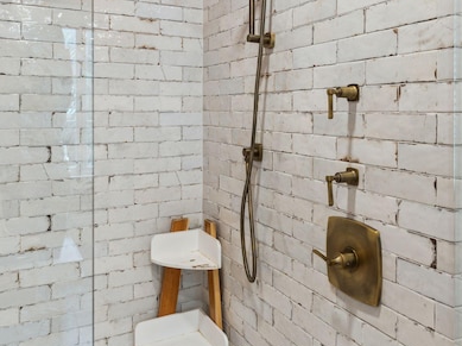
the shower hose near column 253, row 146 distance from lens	173 cm.
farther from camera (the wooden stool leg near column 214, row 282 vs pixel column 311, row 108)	The wooden stool leg near column 214, row 282.
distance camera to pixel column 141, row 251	205 cm.
